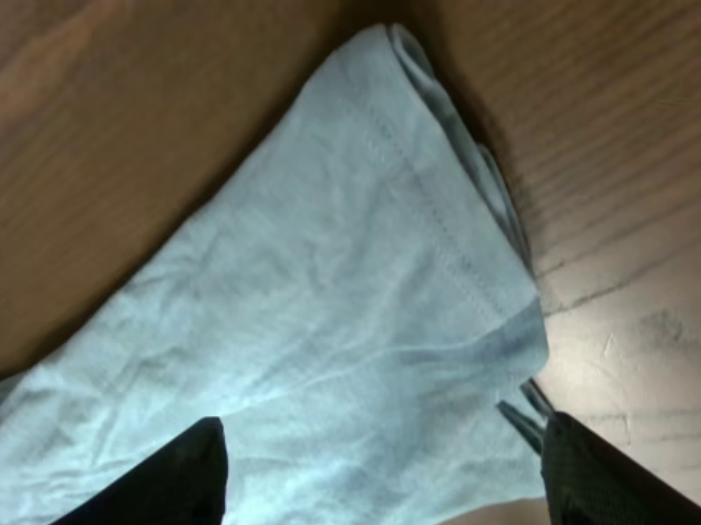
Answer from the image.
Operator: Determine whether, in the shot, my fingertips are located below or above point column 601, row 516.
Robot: The fingertips appear above point column 601, row 516 in the shot.
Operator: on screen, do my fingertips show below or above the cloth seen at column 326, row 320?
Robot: In the image, the fingertips are below the cloth seen at column 326, row 320.
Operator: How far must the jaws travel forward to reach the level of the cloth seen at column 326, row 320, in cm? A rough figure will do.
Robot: Roughly 10 cm.
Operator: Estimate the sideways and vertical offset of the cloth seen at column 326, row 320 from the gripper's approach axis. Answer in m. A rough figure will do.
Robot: Move 0.02 m left and 0.03 m down.
